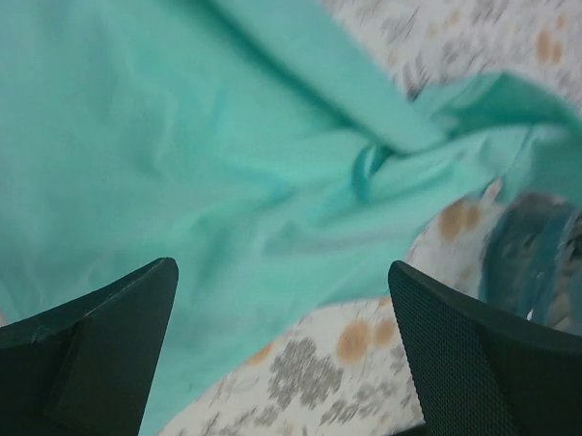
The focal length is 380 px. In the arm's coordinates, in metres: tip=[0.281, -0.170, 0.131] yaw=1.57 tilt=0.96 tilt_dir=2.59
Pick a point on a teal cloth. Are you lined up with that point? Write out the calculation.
Teal cloth: pixel (207, 126)
Going straight down, the gripper lands at: (177, 235)
Error right in the picture: about 0.019 m
Error up in the picture: about 0.067 m
Picture right, in the arm's axes = (cos(yaw), sin(yaw)) = (cos(1.57), sin(1.57)) = (0.001, 1.000)
Picture up, in the arm's axes = (-sin(yaw), cos(yaw)) = (-1.000, 0.001)
Move = error right * picture right + error up * picture up = 0.019 * (0.001, 1.000) + 0.067 * (-1.000, 0.001) = (-0.067, 0.019) m
New position = tip + move = (0.281, -0.170) + (-0.067, 0.019) = (0.214, -0.151) m
Length of the move = sqrt((-0.067)^2 + 0.019^2) = 0.070 m
Lined up (within 0.02 m)? 0.070 >= 0.02, so no
